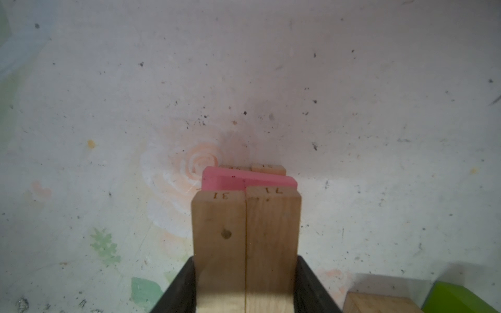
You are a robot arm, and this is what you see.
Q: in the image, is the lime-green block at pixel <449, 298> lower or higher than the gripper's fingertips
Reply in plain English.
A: In the image, the lime-green block at pixel <449, 298> appears lower than the gripper's fingertips.
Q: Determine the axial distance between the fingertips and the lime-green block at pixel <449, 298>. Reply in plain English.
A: The axial distance from the jaws to the lime-green block at pixel <449, 298> is 2.1 cm.
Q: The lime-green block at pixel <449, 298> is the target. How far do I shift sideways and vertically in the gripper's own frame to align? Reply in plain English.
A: The sideways and vertical offset from the gripper's axis to the lime-green block at pixel <449, 298> is 17.2 cm right and 7.0 cm down.
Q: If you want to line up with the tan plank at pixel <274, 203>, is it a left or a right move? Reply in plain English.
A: Aligning the TCP with the tan plank at pixel <274, 203> requires a shift to the right.
